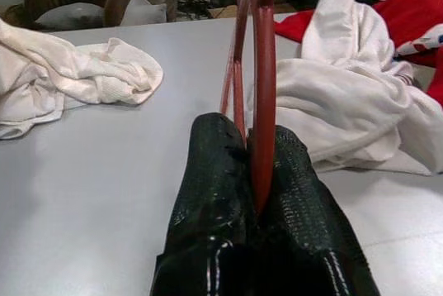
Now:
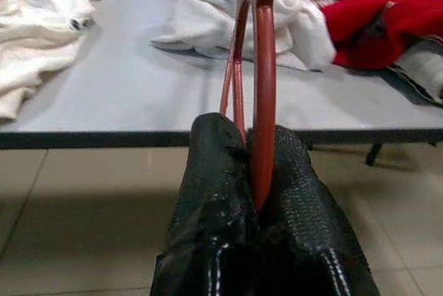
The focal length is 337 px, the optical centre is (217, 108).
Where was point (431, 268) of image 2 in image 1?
out of view
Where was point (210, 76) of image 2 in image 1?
hidden
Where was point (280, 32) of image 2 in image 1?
[389, 132]
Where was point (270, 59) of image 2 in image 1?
moved
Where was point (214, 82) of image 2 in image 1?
hidden
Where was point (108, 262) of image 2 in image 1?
out of view
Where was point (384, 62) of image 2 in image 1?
out of view
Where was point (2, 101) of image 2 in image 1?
out of view
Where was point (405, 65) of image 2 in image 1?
out of view
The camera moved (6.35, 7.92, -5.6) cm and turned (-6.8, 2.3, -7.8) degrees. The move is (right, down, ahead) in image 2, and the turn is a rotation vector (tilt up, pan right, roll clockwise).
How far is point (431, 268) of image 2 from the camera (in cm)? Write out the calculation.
In image 1: out of view, so can't triangulate
Depth by eye: about 94.8 cm
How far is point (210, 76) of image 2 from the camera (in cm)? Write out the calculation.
In image 1: hidden, so can't triangulate
Depth by eye: about 31.2 cm
